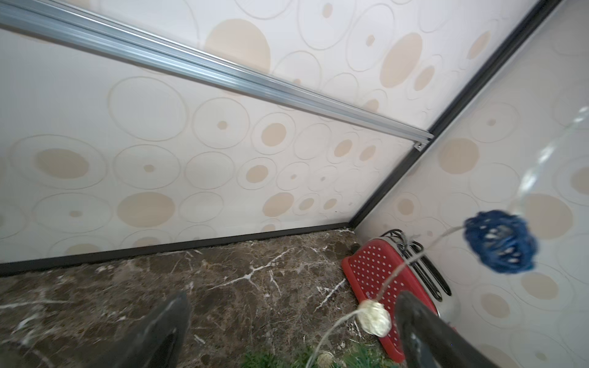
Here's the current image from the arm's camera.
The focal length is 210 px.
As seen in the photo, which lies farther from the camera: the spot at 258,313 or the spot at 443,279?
spot at 443,279
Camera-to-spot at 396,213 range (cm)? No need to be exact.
80
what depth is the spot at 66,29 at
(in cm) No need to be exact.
21
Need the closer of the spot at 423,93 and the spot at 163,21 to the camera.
spot at 163,21
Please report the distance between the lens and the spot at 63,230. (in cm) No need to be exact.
39
